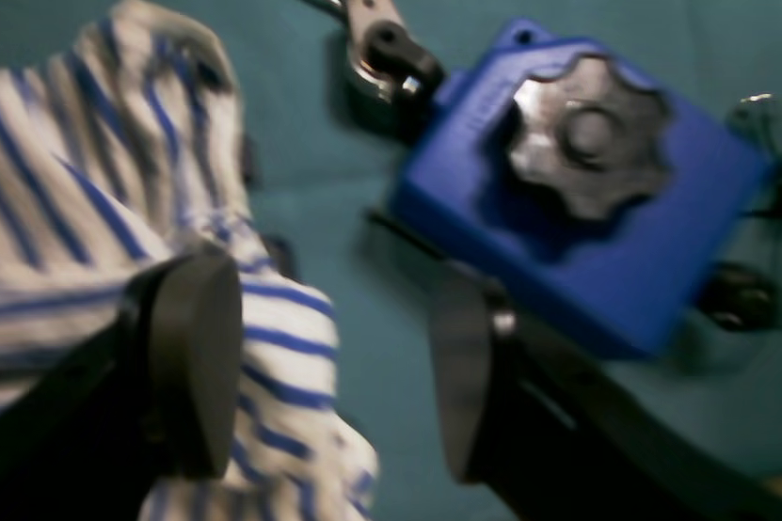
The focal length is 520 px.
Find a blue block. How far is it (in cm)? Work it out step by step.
Position in the image: (608, 279)
Endpoints: (440, 94), (707, 272)
Span in the image = sqrt((707 - 440)**2 + (272 - 94)**2) = 321 px
Physical span ~ 12.8 cm
Distance from the camera = focal length * physical span / span in the image = 520 * 12.8 / 321 = 20.7 cm
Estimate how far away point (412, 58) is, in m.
0.211
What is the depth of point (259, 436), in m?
0.187
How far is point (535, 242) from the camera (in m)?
0.202
